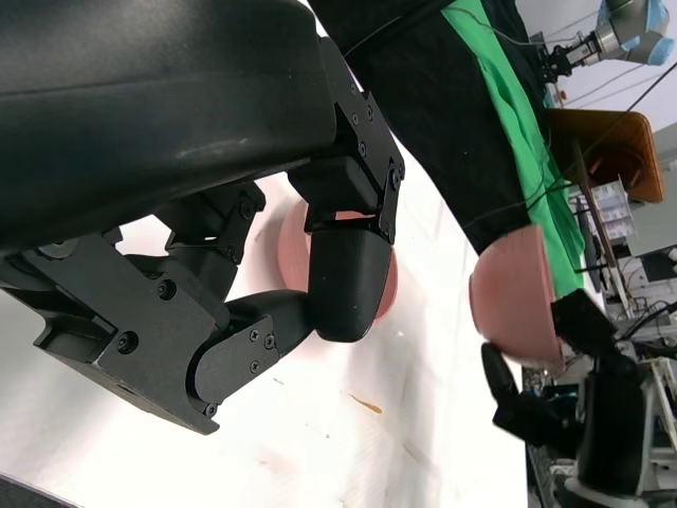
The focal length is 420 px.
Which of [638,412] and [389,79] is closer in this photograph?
[638,412]

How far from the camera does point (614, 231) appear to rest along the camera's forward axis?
3.287 feet

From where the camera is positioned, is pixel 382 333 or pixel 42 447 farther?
pixel 382 333

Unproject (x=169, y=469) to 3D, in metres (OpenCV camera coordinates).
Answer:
(-0.094, 0.117, 0.225)

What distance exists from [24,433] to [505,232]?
0.980 m

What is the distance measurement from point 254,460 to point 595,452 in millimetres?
235

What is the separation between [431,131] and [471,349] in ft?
1.438

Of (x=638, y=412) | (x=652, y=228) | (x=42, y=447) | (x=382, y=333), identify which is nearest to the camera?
(x=42, y=447)

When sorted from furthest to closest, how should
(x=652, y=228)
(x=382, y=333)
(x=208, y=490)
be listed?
1. (x=652, y=228)
2. (x=382, y=333)
3. (x=208, y=490)

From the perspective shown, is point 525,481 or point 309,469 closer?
point 309,469

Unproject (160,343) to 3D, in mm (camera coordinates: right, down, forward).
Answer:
(-37, 18, 83)

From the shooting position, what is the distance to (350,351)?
38.0 cm

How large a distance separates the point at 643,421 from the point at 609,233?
884 millimetres

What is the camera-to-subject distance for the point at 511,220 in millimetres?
975

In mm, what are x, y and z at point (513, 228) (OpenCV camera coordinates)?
(400, -61, 988)

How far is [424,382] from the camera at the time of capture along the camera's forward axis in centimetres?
47.4

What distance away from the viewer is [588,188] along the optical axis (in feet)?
3.145

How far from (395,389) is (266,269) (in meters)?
0.193

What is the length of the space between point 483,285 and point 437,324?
0.629ft

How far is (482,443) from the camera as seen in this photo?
1.804ft

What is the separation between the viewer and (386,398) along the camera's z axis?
40.5cm

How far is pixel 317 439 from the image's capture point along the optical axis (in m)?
0.317

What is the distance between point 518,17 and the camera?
3.466 ft
